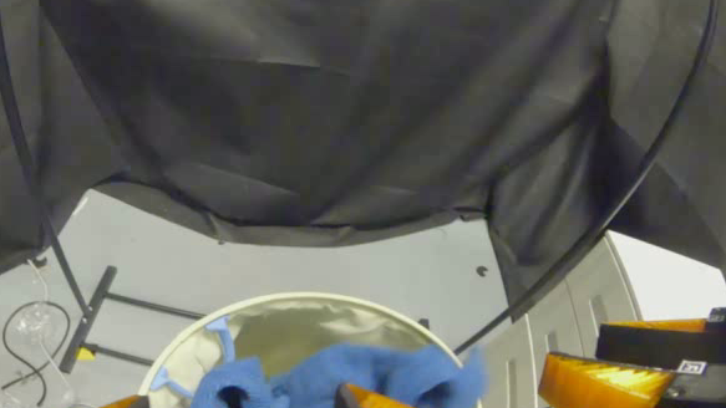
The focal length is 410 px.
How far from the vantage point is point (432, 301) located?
123.8 cm

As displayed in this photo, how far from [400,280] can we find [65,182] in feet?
3.619

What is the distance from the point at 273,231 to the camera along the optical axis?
120.7 cm

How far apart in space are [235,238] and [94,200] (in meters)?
0.498

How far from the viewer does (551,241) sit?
133.5cm

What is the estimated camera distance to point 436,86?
0.861 m

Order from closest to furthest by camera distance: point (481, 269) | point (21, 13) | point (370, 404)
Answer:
1. point (370, 404)
2. point (21, 13)
3. point (481, 269)

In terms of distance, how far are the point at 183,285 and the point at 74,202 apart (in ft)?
1.561

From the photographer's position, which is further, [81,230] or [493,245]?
[493,245]

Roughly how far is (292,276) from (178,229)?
38.7cm

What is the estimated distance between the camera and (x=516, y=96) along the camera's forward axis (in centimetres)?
88.5

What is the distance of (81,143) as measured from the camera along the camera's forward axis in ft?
2.945

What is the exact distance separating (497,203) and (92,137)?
1.278 m

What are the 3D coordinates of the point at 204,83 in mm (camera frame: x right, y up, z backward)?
(-353, 322, -833)

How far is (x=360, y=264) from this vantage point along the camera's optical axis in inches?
48.93

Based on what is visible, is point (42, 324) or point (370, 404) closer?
point (370, 404)

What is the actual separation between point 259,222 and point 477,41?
0.824m

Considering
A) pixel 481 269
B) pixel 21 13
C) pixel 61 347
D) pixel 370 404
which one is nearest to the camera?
pixel 370 404

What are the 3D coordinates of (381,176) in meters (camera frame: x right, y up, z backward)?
(0.051, 0.082, -1.050)

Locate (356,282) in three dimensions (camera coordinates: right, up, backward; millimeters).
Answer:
(-11, -271, -1198)

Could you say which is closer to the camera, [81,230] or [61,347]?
[61,347]

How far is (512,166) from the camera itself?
3.630 feet

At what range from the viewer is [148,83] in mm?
824
